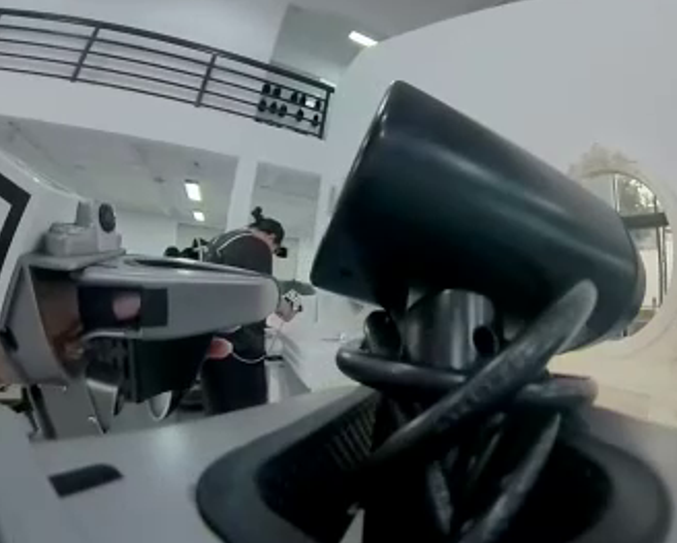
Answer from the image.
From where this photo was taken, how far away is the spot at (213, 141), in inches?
130.9 in

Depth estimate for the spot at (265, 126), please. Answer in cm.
346.7 cm

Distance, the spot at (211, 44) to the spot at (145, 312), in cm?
462.8 cm

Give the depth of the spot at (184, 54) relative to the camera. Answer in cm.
327.2 cm

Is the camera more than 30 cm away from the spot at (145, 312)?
No

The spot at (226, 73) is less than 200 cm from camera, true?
No

